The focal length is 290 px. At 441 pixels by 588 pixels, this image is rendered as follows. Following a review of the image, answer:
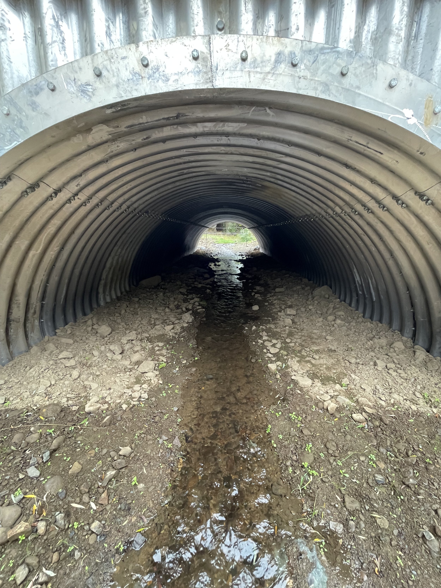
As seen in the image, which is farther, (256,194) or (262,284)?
(262,284)

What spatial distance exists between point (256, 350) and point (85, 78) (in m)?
4.30

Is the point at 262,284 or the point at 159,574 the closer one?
the point at 159,574

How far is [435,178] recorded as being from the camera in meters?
3.01

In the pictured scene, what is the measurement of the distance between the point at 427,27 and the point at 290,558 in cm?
456

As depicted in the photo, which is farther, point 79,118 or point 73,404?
point 73,404

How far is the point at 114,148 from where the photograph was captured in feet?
11.6

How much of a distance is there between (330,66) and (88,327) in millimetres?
5174

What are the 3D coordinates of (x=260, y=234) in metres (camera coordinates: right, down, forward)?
(2.10, -3.14, 14.99)

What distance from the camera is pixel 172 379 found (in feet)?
13.9

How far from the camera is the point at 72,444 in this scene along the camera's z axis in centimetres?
302

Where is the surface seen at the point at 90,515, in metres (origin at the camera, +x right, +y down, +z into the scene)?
(-1.08, 1.83, 2.37)

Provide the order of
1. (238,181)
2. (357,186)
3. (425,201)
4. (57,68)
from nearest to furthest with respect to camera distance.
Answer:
(57,68), (425,201), (357,186), (238,181)

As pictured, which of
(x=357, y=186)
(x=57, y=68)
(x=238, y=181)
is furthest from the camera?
(x=238, y=181)

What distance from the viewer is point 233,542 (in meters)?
2.25

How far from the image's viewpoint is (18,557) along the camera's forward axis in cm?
207

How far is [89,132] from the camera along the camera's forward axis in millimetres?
3082

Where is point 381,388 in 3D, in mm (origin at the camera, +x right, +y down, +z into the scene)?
(2155, 1266, 3830)

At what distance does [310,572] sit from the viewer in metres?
2.06

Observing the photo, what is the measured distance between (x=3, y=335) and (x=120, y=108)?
3412 mm

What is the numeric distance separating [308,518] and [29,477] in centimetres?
251

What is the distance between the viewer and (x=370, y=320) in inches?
215

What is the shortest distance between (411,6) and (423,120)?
1035 mm
